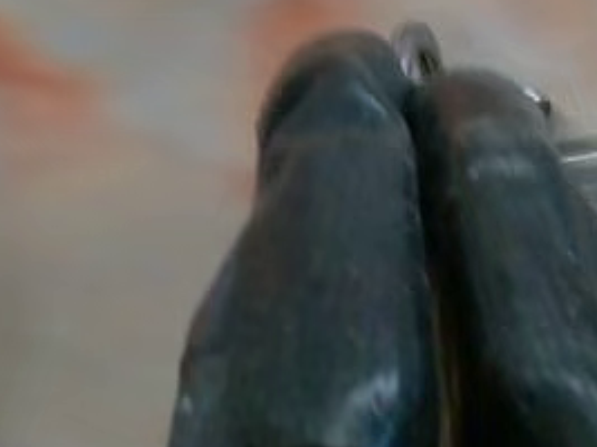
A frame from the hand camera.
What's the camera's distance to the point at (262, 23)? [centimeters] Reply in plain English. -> I'd estimate 24.4 centimetres.
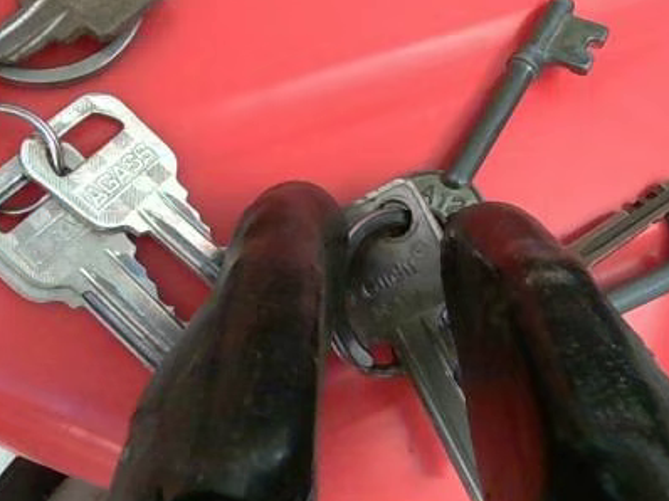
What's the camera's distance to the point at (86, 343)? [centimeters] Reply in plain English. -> I'd estimate 11.2 centimetres.
